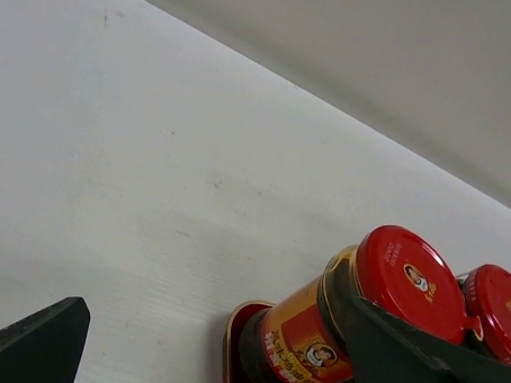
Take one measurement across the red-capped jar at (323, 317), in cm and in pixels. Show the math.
True span ~ 13.0 cm
Edge pixels: (239, 346), (453, 274)
Span in the image = sqrt((453 - 239)**2 + (346 - 274)**2) = 226 px
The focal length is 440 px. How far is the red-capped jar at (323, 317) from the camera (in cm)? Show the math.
Distance from the camera = focal length * true span / span in the image = 440 * 13.0 / 226 = 25.3 cm
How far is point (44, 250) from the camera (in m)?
0.269
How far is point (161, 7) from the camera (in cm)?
46.6
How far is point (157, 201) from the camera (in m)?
0.332
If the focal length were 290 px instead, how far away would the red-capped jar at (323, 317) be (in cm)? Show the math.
Distance from the camera = focal length * true span / span in the image = 290 * 13.0 / 226 = 16.7 cm
